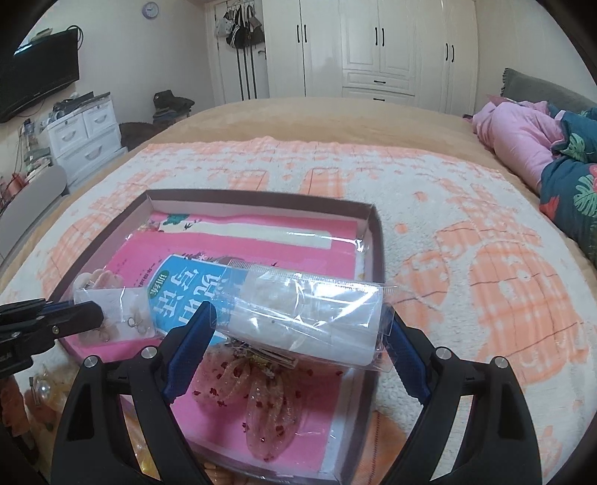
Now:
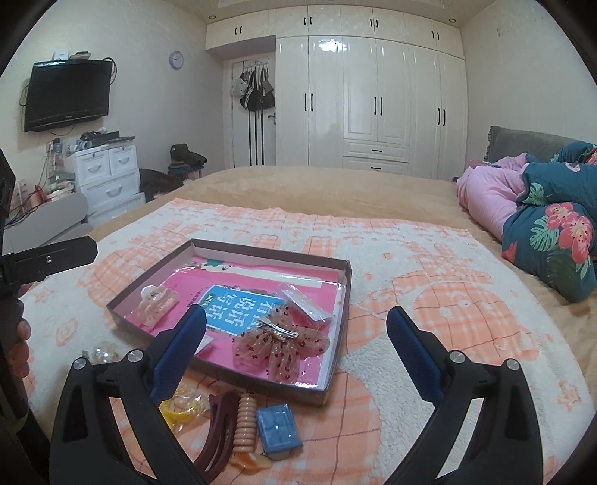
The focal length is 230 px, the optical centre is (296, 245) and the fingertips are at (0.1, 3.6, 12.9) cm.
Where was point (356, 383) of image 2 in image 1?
[393, 431]
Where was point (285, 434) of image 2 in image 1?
out of view
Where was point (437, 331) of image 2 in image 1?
[501, 322]
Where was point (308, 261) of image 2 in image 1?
[309, 206]
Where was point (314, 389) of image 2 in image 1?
[321, 479]
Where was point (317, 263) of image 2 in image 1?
[324, 209]
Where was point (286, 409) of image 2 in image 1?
out of view
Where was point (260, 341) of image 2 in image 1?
[229, 375]
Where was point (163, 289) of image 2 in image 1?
[98, 276]
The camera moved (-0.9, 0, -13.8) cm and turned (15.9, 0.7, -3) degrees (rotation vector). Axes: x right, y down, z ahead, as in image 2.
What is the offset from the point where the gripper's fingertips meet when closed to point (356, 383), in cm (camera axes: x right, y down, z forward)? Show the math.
In image 1: (393, 431)
Lens distortion: too large to triangulate
Depth ≈ 20.0 cm
Right of the camera ≈ 6.2 cm
Down from the camera ≈ 14.2 cm
From the fingertips = (right, down, depth) - fingertips = (6.2, 14.2, 20.0) - (0.1, 3.6, 12.9) = (6.1, 10.6, 7.1) cm
Would the fingertips close on that exact spot? no
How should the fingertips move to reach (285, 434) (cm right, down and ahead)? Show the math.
In image 1: out of view, so can't triangulate
Depth ≈ 13.6 cm
Right of the camera ≈ -0.8 cm
Down from the camera ≈ 15.0 cm
From the fingertips = (right, down, depth) - fingertips = (-0.8, 15.0, 13.6) - (0.1, 3.6, 12.9) = (-0.9, 11.4, 0.7) cm
Would the fingertips close on that exact spot? no
